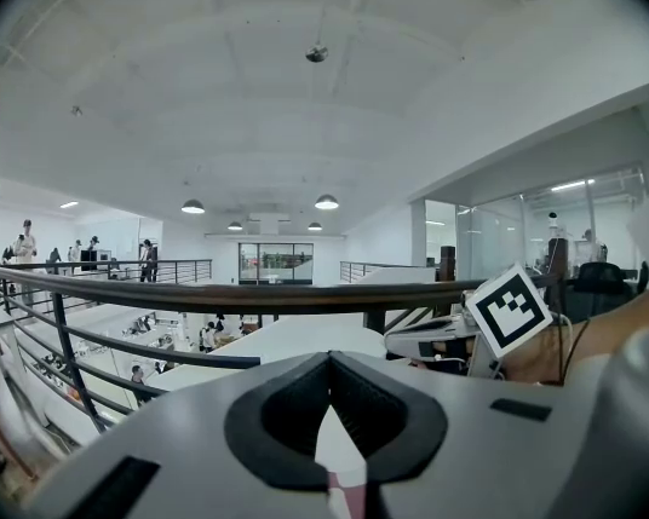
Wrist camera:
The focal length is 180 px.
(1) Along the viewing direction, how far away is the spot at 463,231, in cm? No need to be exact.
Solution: 344 centimetres.
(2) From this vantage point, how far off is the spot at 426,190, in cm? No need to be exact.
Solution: 253 centimetres.
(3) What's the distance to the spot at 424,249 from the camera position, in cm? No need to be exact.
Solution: 325 centimetres.
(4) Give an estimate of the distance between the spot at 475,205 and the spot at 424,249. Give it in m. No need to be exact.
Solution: 1.66 metres.
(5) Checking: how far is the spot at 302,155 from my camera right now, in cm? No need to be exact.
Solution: 365 centimetres.
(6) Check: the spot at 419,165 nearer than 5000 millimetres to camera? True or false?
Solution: True.
